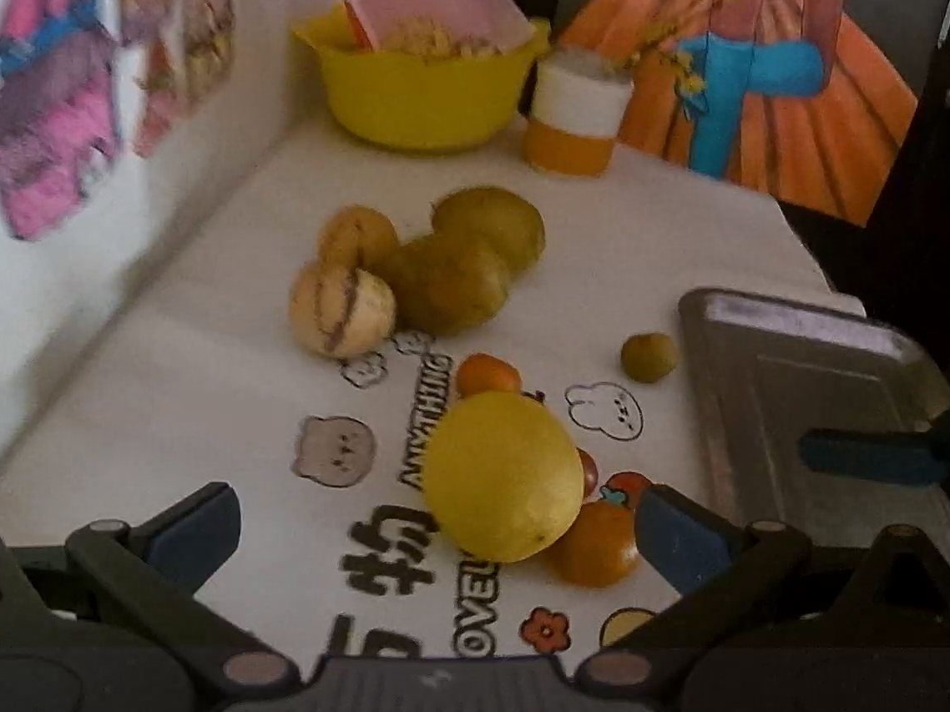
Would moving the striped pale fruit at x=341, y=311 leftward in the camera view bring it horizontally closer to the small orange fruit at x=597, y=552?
No.
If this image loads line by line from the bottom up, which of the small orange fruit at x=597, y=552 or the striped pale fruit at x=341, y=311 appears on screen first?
The small orange fruit.
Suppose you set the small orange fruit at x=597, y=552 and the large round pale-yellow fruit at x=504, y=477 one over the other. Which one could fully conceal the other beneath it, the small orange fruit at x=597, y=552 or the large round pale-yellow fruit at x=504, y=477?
The large round pale-yellow fruit.
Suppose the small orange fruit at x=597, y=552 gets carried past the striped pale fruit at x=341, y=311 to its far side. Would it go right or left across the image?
Left.
